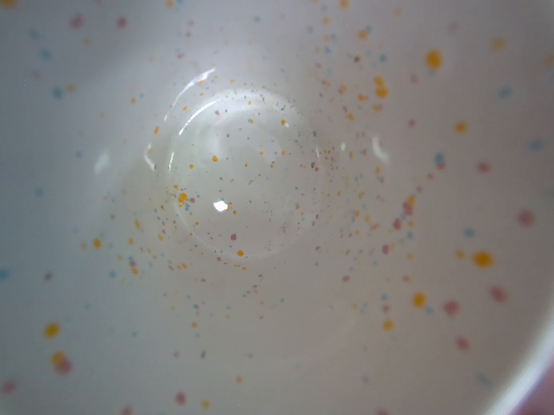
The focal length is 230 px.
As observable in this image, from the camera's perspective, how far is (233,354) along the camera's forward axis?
0.230 ft

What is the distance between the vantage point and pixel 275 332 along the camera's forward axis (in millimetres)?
77

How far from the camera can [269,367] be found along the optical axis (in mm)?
69

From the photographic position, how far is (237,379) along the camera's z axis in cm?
6.5

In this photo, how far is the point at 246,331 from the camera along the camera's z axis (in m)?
0.078

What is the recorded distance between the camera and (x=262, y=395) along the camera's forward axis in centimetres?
6.1
